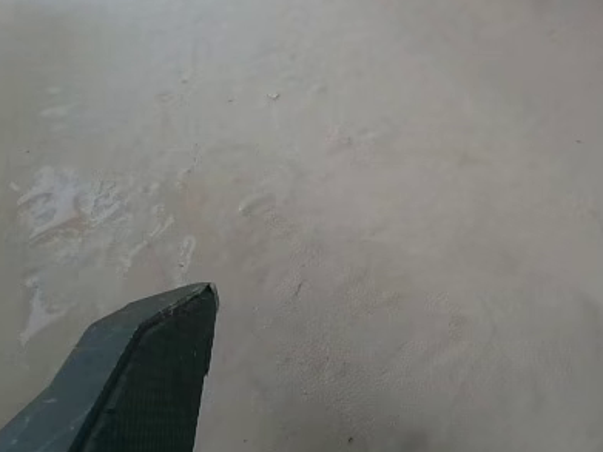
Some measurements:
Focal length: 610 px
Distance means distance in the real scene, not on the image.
Euclidean distance the point at (104, 23) to the point at (20, 182): 2.1 inches
Euclidean distance the point at (546, 130) to the point at (16, 102): 5.0 inches
Euclidean distance the point at (592, 246) to the point at (551, 306): 0.7 inches
